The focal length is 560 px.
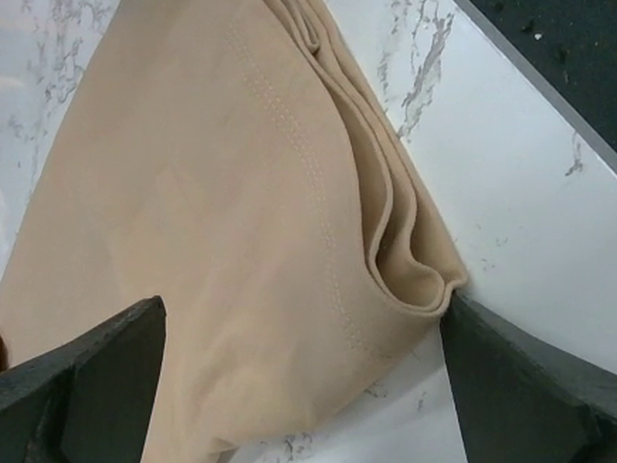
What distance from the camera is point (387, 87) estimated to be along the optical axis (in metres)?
0.168

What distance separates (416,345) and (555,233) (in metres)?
0.049

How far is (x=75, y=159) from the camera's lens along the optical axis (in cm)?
31.7

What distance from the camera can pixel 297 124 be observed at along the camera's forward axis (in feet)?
0.598

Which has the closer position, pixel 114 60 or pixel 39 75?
pixel 114 60

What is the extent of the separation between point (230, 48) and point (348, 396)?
0.133 metres

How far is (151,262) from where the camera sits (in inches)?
10.26

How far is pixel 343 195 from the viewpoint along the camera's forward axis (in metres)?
0.165

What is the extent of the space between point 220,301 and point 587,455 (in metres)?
0.159

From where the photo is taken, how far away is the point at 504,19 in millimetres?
142

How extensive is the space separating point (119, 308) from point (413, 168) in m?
0.188

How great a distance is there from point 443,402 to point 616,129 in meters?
0.083

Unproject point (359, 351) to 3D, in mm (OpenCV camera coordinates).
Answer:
(15, 35, 161)

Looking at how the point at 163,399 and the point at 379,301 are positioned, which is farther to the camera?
the point at 163,399

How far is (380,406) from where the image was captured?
6.74 inches

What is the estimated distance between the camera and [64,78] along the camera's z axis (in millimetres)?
362

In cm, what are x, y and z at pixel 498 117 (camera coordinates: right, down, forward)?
(4.9, -2.9, 14.2)

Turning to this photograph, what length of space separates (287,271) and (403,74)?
73 mm

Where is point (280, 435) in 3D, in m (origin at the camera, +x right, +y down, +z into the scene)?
(-0.010, 0.072, 0.194)

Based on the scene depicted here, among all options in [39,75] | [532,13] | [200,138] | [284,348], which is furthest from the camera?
[39,75]

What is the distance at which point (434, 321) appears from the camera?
0.479ft

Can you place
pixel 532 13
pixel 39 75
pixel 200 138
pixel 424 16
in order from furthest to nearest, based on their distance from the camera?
1. pixel 39 75
2. pixel 200 138
3. pixel 424 16
4. pixel 532 13
